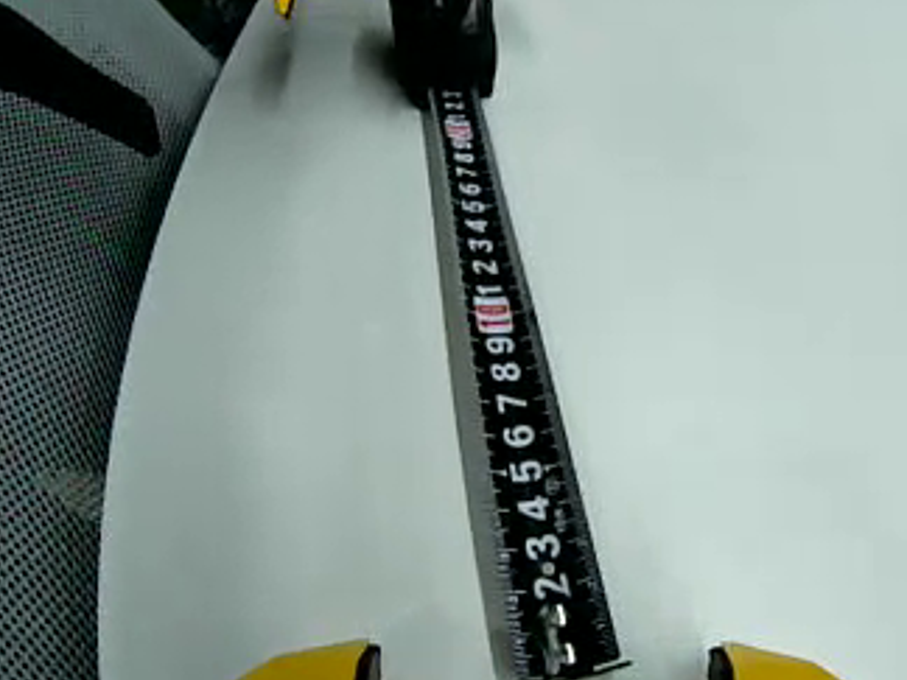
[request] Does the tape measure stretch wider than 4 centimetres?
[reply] No.
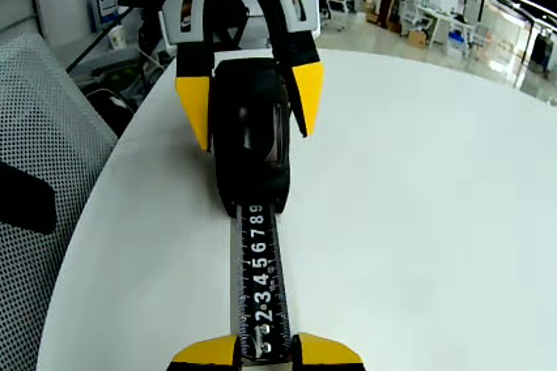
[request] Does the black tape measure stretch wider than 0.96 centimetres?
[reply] Yes.
